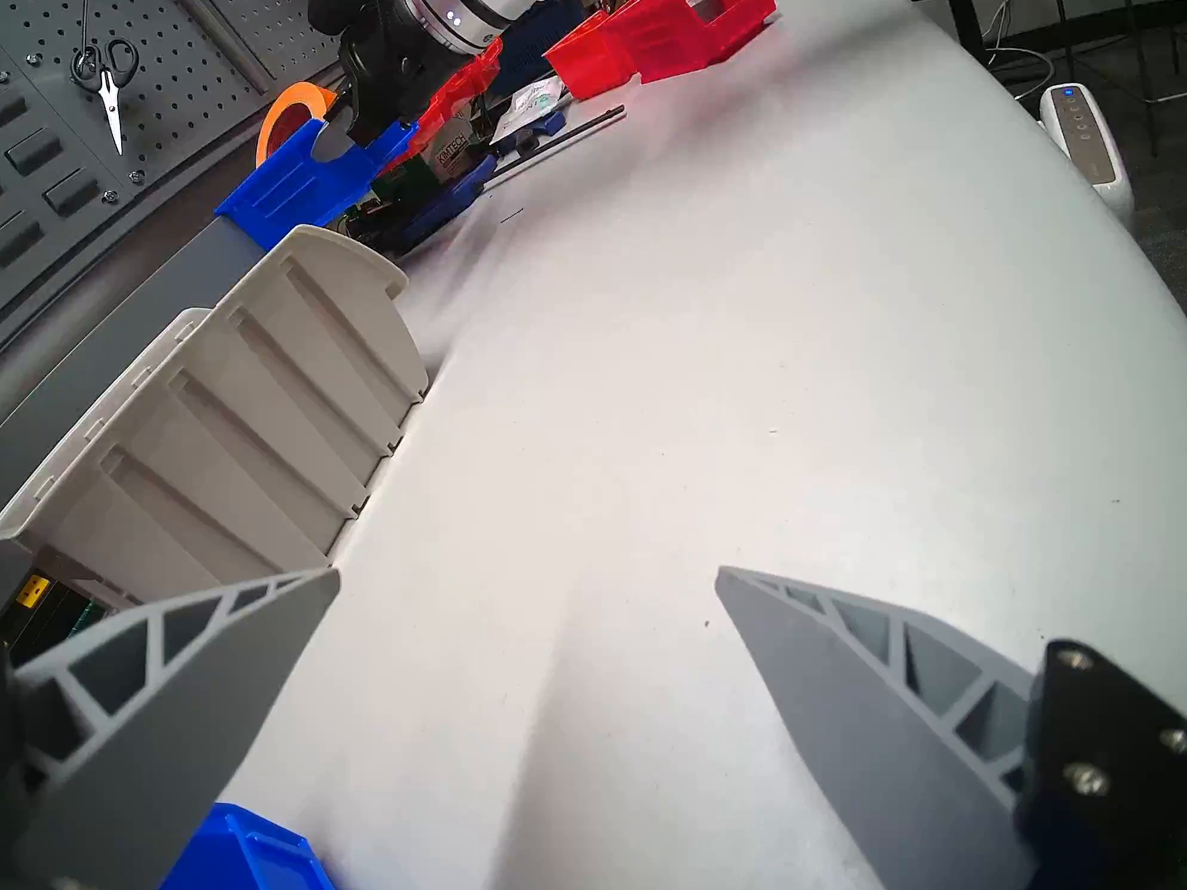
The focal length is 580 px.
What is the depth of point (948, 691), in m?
0.066
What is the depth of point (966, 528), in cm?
13.5
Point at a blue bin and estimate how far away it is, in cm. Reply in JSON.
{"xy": [294, 189], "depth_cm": 51.4}
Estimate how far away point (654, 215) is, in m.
0.365
